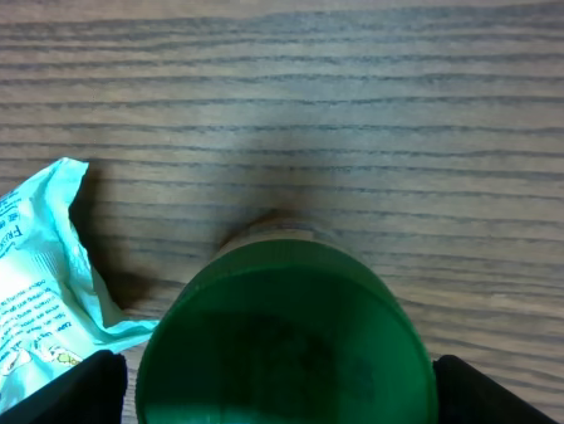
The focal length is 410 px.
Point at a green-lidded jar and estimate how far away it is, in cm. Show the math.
Position in the image: (285, 369)
Opposite edges: (153, 335), (417, 335)
Size in the image = 417 − 153 = 264 px
Physical size ≈ 5.4 cm
Distance from the camera = focal length × physical size ÷ size in the image = 410 × 5.4 ÷ 264 = 8.4 cm
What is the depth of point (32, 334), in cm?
13.1
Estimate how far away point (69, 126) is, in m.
0.164
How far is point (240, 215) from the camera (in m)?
0.167
